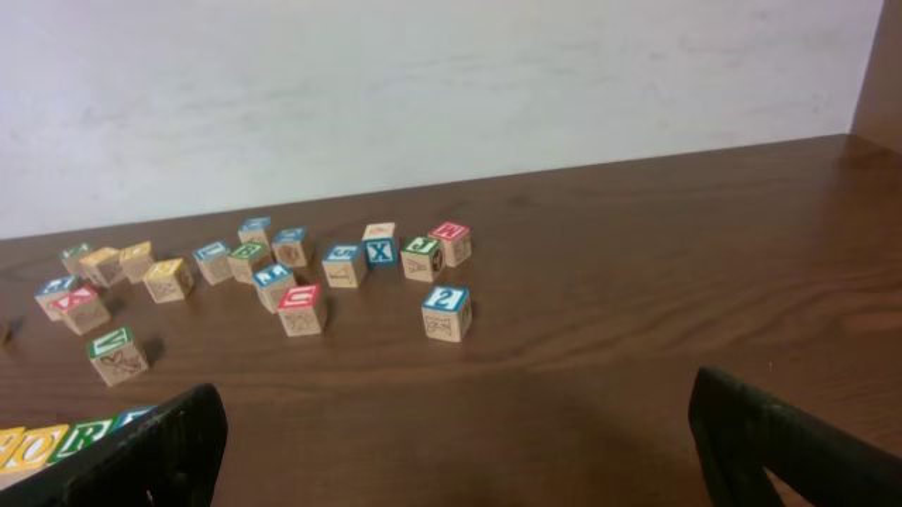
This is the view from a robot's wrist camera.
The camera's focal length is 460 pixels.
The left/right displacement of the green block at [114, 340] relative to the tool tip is 262 millimeters left.
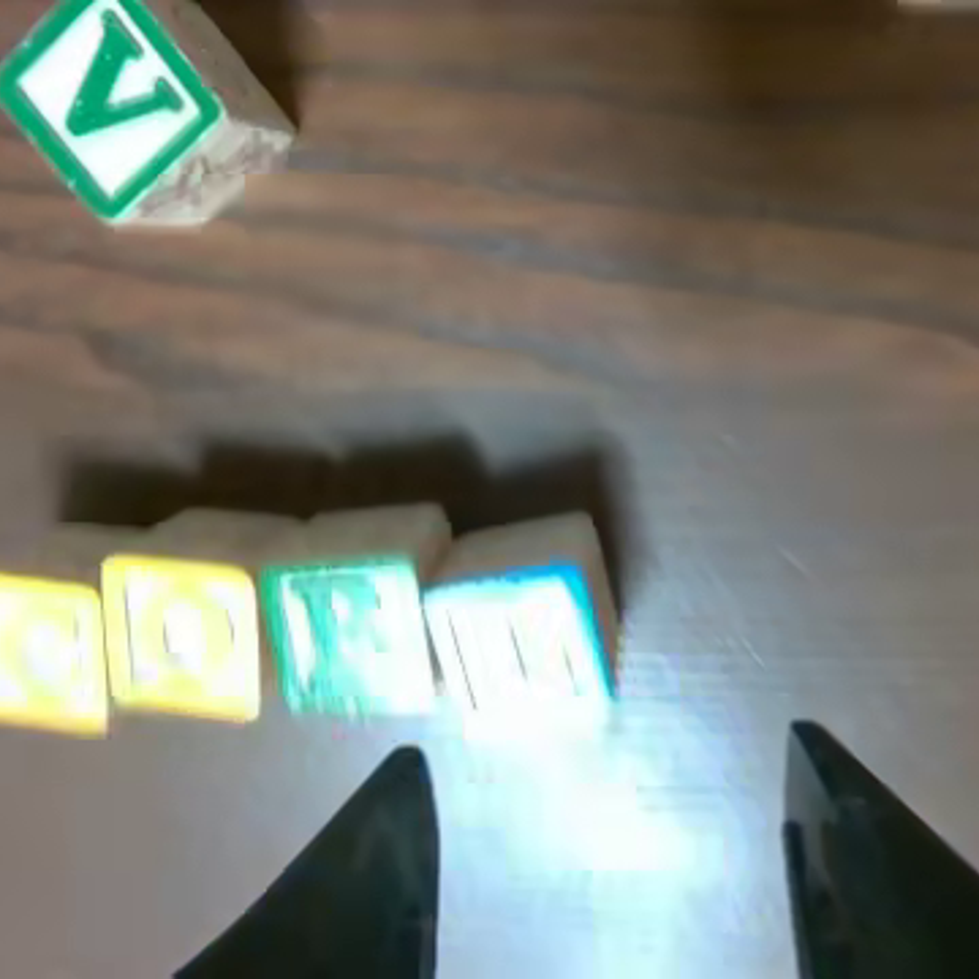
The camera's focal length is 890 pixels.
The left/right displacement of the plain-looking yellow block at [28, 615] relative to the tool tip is 106 millimeters left.
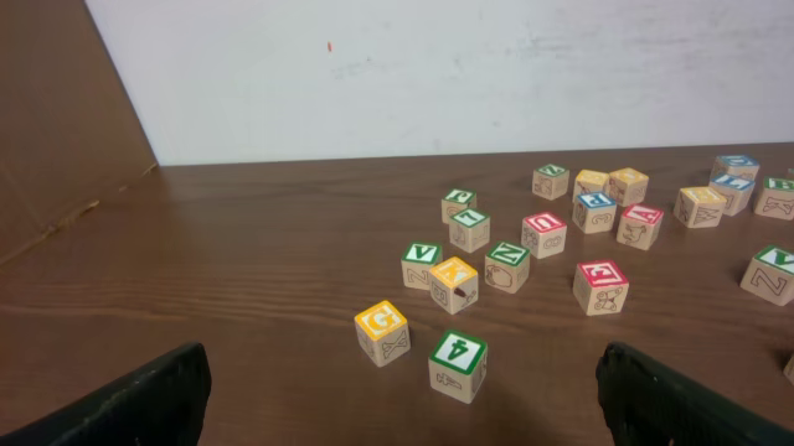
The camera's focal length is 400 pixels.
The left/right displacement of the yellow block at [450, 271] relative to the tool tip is 42 millimeters right.
